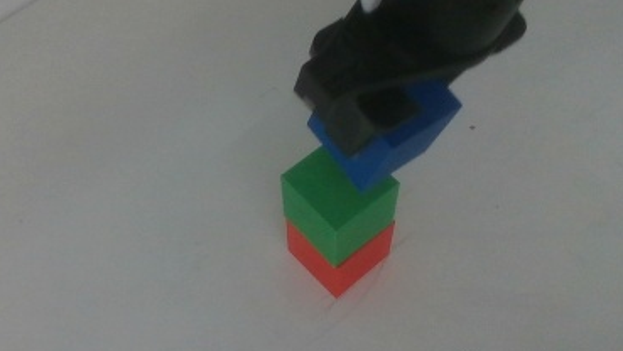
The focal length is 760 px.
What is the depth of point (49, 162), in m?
0.594
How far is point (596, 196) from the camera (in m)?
0.531
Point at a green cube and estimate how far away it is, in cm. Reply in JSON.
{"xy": [338, 215], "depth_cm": 42.2}
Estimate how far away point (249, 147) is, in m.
0.584
